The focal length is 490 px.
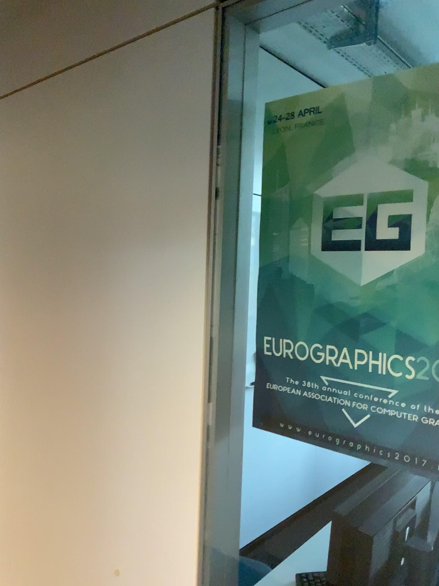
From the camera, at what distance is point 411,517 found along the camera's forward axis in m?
1.19

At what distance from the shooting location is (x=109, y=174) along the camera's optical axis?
1045mm

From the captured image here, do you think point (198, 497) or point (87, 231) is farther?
point (87, 231)

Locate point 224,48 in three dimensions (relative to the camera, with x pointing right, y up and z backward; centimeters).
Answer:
(1, 42, -86)

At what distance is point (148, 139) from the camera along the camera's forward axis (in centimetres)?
96

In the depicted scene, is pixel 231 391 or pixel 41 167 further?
pixel 41 167

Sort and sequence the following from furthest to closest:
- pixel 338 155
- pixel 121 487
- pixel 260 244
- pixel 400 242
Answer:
pixel 121 487 → pixel 260 244 → pixel 338 155 → pixel 400 242

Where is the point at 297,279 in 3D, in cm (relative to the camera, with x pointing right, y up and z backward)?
(14, 1, -86)

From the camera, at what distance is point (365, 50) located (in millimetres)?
2682

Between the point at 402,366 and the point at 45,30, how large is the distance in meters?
1.16

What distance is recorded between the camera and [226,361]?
2.87ft

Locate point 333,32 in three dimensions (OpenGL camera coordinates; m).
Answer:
(0.61, 1.34, -2.56)

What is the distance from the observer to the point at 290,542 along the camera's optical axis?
2189 mm

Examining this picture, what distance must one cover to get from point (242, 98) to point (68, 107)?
1.58 ft

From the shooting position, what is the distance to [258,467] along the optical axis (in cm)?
284

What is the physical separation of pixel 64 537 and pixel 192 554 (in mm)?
447

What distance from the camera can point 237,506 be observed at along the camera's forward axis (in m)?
0.94

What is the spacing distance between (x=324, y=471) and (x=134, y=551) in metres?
1.60

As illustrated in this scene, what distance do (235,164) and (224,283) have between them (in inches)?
8.5

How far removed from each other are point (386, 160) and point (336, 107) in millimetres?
132

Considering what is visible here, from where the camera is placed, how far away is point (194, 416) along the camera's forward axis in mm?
881

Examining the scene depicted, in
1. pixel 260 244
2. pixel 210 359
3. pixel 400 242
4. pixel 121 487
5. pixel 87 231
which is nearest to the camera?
pixel 400 242

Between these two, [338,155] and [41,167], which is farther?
[41,167]
